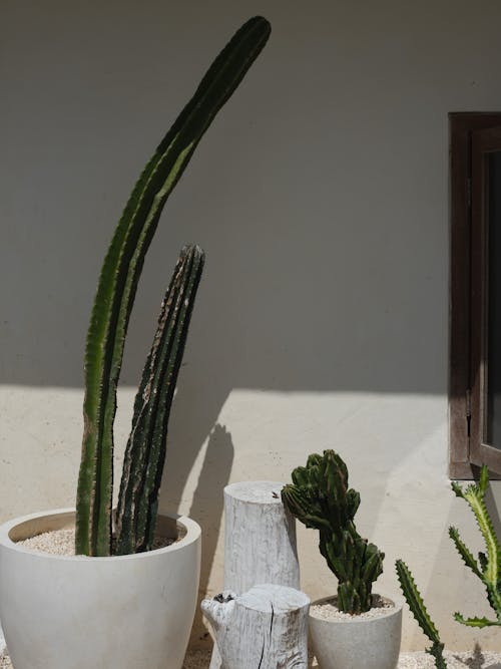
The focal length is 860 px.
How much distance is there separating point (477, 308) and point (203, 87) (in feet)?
4.27

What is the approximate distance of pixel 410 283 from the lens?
334cm

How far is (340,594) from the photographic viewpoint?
9.57 feet

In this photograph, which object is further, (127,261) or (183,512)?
(183,512)

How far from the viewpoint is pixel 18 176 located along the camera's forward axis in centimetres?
336

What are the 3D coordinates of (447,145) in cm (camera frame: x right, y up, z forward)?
(76, 73, 331)

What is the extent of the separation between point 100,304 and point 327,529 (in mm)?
1077

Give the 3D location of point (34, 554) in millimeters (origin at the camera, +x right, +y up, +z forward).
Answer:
(-679, -690, 2697)

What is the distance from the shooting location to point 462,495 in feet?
9.92

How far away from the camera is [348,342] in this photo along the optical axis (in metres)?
3.36

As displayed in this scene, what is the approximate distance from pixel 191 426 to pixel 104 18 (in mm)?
1622

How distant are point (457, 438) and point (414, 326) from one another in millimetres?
464

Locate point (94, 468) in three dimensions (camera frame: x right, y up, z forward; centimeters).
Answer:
(-52, -45, 285)

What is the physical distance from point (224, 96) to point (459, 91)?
0.97m

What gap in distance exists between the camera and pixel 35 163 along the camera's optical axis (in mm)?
3350

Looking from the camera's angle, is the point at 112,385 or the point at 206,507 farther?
the point at 206,507

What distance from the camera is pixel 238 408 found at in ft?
11.1

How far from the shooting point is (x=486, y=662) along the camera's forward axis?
3.32 metres

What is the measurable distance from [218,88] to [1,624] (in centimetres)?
203

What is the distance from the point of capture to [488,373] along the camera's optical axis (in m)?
3.22
